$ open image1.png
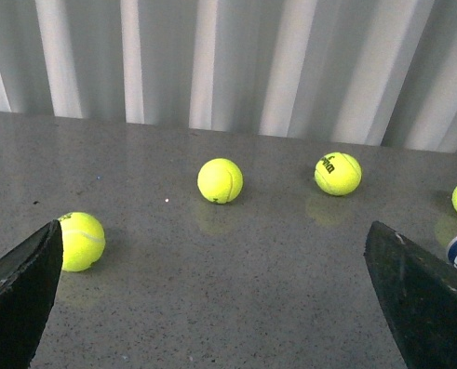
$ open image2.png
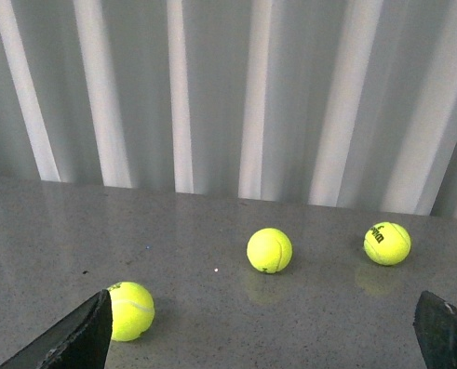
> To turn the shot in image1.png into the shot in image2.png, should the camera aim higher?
yes
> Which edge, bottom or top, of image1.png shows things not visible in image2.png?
bottom
